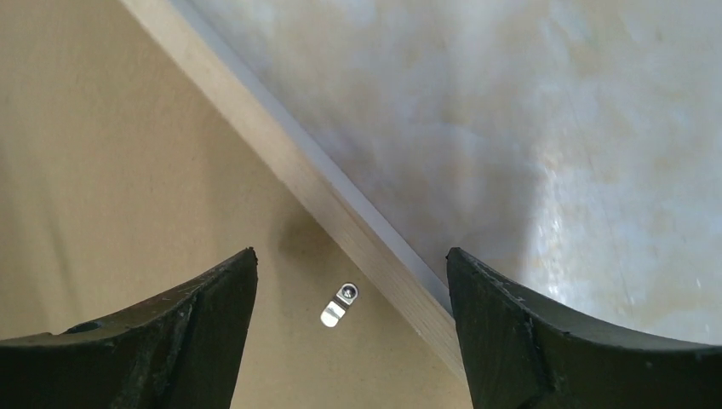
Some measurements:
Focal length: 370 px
Can you tell how far pixel (x=673, y=144) is from the camera?
(A) 12.5 cm
(B) 7.2 cm
A
Tell me if pixel (x=537, y=72) is nearer to the camera than 9 cm.
(A) No
(B) Yes
A
Depth reading at pixel (x=75, y=126)?
(A) 19.1 cm
(B) 41.0 cm
A
What depth does the camera see pixel (x=51, y=273) at?
(A) 10.5 cm
(B) 20.2 cm
B
Where along the depth axis is pixel (x=648, y=321), counting from the camera?
(A) 6.9 cm
(B) 13.7 cm
B
Let me check the distance from pixel (x=537, y=72) to pixel (x=75, y=126).
(A) 94.5 cm
(B) 45.8 cm
(C) 22.2 cm
(D) 195.0 cm
C
How far is pixel (x=357, y=198) from me, looking through this camera?
(A) 30.0 cm
(B) 15.9 cm
B
Camera distance of pixel (x=670, y=184)?
(A) 7.0 cm
(B) 12.7 cm
B
